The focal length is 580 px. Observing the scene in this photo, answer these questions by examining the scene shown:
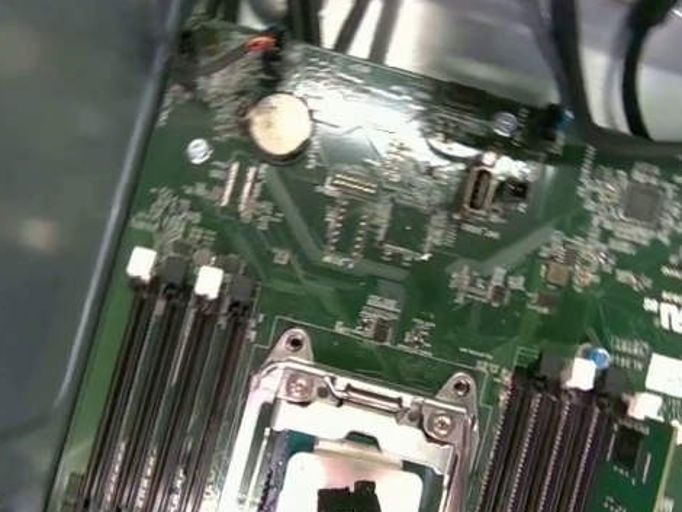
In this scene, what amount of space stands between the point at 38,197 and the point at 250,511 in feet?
0.371

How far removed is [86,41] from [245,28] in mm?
69

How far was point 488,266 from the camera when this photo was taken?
191mm

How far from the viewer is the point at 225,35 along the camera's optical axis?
19.0cm

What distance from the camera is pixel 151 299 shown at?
0.177 metres

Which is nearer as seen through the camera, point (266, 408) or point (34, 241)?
point (34, 241)

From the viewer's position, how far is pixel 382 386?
18.0 cm

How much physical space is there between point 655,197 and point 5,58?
0.192 m

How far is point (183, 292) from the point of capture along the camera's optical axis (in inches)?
6.90

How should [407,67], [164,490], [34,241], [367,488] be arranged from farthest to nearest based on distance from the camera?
[407,67]
[164,490]
[367,488]
[34,241]

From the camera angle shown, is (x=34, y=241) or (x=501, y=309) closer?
(x=34, y=241)

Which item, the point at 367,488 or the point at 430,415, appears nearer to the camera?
the point at 367,488

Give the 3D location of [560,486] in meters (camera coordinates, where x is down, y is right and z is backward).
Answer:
(0.074, 0.070, -0.183)

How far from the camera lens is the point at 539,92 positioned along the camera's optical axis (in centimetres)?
21.1

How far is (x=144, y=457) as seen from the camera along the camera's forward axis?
0.176 m

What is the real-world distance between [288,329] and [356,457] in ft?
0.148

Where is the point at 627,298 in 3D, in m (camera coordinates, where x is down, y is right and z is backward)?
(0.014, 0.095, -0.194)

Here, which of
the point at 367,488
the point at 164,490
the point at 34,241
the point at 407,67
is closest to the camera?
the point at 34,241

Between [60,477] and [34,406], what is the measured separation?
3.6 centimetres

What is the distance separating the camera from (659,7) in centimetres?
21.0

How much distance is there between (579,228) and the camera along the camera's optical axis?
19.5 centimetres

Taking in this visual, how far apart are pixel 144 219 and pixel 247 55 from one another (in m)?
0.063

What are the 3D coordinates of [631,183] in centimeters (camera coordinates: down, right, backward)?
(-2.4, 9.7, -19.7)
